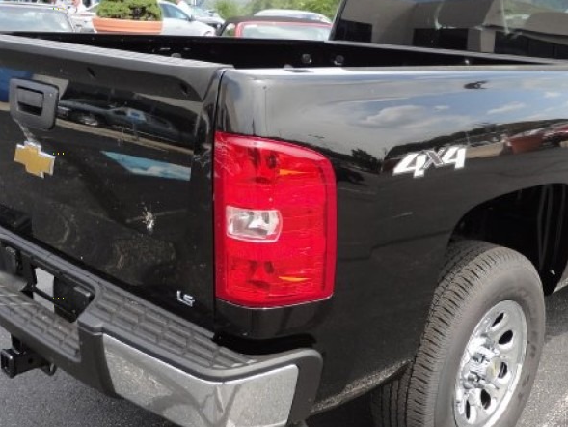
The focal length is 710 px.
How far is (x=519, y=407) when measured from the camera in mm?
2867

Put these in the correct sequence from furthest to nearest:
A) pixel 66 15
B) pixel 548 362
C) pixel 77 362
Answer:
pixel 66 15
pixel 548 362
pixel 77 362

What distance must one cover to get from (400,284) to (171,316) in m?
0.70

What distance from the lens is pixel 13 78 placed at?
260 cm

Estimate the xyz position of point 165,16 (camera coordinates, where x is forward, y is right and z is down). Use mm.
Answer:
(22353, -3645, -6084)

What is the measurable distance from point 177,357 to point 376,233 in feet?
2.13

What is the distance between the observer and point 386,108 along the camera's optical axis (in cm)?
207

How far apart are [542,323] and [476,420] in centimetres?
49

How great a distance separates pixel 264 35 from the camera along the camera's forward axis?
32.3 feet

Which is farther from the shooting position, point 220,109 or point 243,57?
point 243,57

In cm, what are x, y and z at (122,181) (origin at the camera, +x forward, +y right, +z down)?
(223, -49, -10)

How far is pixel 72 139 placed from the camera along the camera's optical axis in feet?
7.76

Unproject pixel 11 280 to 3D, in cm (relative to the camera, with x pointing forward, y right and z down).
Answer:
(278, -101, 25)

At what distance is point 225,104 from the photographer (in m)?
1.86

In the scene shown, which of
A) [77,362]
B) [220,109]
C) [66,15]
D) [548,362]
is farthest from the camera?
[66,15]

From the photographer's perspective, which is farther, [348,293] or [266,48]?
[266,48]

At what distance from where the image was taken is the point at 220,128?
187 centimetres

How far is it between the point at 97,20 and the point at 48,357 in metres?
14.8

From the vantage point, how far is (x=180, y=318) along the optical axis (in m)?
2.18

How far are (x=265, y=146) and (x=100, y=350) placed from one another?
2.57ft

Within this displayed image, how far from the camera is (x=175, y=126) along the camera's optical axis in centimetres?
200

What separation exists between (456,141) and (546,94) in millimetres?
645

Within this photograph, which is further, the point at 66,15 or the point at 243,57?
the point at 66,15
